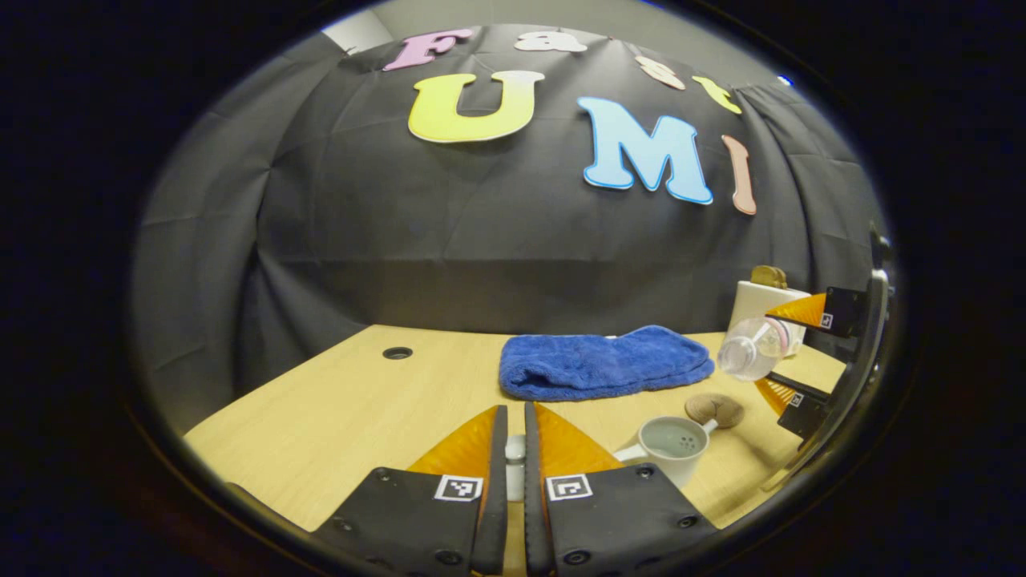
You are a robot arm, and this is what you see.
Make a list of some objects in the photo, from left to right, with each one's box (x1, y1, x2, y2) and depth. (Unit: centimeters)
- blue towel: [499, 325, 714, 401]; 37.3 cm
- blue letter m: [577, 97, 713, 204]; 48.0 cm

